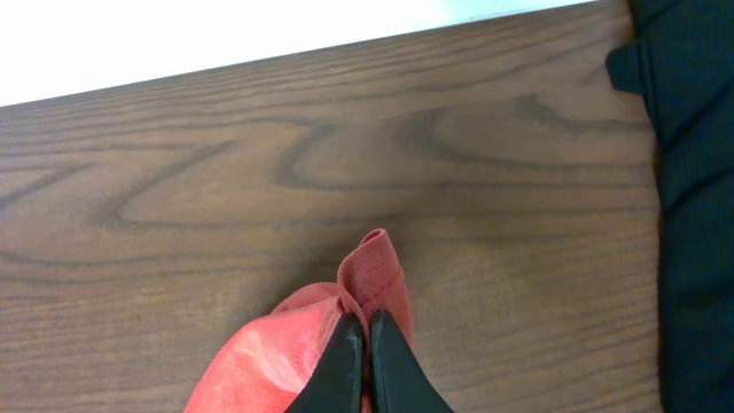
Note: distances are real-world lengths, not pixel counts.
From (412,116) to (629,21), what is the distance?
160mm

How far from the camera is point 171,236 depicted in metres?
0.256

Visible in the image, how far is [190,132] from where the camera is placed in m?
0.273

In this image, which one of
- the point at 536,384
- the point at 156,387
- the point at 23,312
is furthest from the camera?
the point at 23,312

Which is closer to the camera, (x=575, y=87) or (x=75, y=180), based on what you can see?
(x=575, y=87)

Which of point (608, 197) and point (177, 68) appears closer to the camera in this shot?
point (608, 197)

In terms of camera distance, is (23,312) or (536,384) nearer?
(536,384)

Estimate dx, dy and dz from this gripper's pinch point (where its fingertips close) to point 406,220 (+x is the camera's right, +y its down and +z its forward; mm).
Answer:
(27, -25, 142)

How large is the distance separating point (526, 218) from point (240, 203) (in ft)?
0.613

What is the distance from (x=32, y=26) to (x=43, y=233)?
5.54 inches

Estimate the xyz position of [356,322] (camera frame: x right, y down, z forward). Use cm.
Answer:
(-0.2, 2.8, 8.7)

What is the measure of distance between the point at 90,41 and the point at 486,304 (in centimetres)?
30.6

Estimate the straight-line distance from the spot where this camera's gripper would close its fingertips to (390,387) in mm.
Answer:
34

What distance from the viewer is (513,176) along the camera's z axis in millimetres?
235

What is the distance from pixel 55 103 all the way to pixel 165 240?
0.520 feet

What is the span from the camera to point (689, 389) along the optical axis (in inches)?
7.38

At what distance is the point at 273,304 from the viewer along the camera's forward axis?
0.772 feet

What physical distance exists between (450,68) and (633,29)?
0.407ft

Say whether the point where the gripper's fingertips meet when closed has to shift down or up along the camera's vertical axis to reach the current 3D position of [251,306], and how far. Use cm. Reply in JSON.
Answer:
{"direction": "down", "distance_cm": 3.0}

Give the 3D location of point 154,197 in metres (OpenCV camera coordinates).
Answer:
(-0.150, -0.005, 0.265)

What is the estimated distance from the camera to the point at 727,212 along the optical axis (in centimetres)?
19.5

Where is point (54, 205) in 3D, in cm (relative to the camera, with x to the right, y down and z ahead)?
(-23.0, 0.1, 27.4)

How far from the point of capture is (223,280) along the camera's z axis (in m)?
0.243

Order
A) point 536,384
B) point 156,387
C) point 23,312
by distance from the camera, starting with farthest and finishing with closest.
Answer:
point 23,312
point 156,387
point 536,384

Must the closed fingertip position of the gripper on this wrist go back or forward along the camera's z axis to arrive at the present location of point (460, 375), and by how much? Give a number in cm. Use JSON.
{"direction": "forward", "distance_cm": 11.7}

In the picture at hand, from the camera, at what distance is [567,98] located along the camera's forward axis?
24.2 centimetres

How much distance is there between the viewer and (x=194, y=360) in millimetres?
233
